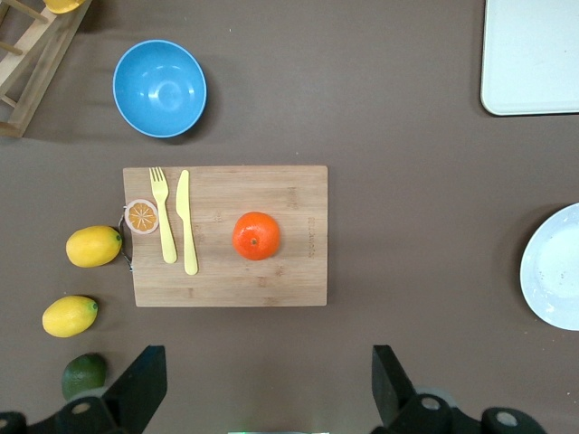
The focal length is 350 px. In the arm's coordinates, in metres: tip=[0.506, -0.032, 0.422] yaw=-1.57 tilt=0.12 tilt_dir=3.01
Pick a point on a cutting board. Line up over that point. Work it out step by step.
Cutting board: at (290, 193)
Where the gripper would land: (289, 206)
Offset right in the image ≈ 0.002 m
Offset up in the image ≈ 0.020 m
Image right, in the arm's axes = (cos(yaw), sin(yaw)) = (cos(-1.57), sin(-1.57)) = (0.001, -1.000)
Image up, in the arm's axes = (-sin(yaw), cos(yaw)) = (1.000, 0.001)
Move = offset right × image right + offset up × image up = 0.002 × (0.001, -1.000) + 0.020 × (1.000, 0.001) = (0.020, -0.002) m
Goal = tip + move = (0.506, -0.032) + (0.020, -0.002) = (0.526, -0.034) m
Distance to move = √(0.020² + (-0.002)²) = 0.02010 m
Lined up to begin with (within 0.02 m)? 0.02010 ≥ 0.02, so no
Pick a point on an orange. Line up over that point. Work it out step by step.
Orange: at (256, 231)
Where the gripper would land: (289, 206)
Offset right in the image ≈ -0.049 m
Offset up in the image ≈ -0.027 m
Image right, in the arm's axes = (cos(yaw), sin(yaw)) = (cos(-1.57), sin(-1.57)) = (0.001, -1.000)
Image up, in the arm's axes = (-sin(yaw), cos(yaw)) = (1.000, 0.001)
Move = offset right × image right + offset up × image up = -0.049 × (0.001, -1.000) + (-0.027) × (1.000, 0.001) = (-0.027, 0.049) m
Goal = tip + move = (0.506, -0.032) + (-0.027, 0.049) = (0.479, 0.017) m
Distance to move = √((-0.027)² + 0.049²) = 0.056 m
Lined up to begin with (within 0.02 m)? 0.056 ≥ 0.02, so no
